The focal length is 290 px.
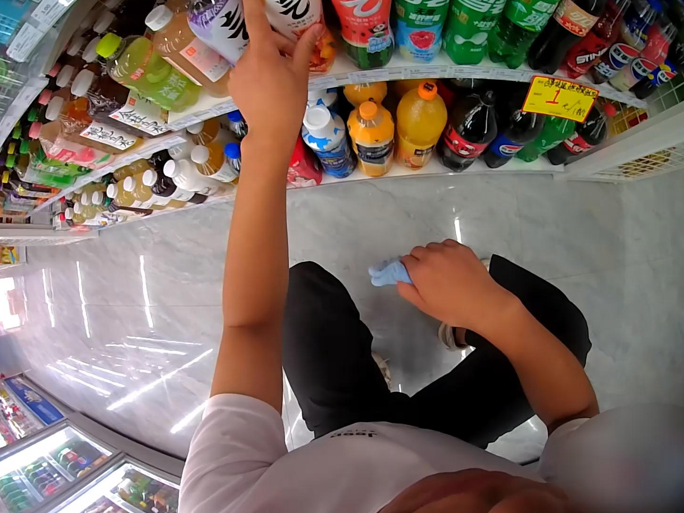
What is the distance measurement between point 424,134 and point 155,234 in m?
0.96

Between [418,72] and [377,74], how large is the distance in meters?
0.06

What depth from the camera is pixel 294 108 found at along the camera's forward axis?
25.3 cm

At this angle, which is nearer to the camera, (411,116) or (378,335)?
(411,116)

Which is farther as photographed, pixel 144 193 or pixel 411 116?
pixel 144 193

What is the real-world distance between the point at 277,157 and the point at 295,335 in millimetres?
339

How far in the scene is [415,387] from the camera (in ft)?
2.64

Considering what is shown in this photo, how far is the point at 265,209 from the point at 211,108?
0.21m

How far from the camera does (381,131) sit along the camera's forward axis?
477mm

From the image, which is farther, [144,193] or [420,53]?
[144,193]

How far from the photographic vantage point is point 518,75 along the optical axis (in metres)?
0.29

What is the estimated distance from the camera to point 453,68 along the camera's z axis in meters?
0.30

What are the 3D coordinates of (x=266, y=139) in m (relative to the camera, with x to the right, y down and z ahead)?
(-0.073, -0.116, 0.262)

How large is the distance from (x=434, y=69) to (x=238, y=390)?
0.45 meters

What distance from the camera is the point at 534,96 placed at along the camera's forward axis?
32.3cm

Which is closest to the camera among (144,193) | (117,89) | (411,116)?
(117,89)

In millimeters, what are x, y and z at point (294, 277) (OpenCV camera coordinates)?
(-90, 41, 549)

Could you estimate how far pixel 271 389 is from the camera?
0.29 metres

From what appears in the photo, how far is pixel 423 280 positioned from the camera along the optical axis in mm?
325

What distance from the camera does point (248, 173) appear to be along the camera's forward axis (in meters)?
0.28

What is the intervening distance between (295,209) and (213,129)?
13.85 inches

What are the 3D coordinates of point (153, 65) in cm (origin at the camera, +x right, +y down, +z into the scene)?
(-22.6, -23.9, 24.3)

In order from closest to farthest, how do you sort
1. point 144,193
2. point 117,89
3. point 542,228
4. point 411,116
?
point 117,89, point 411,116, point 144,193, point 542,228
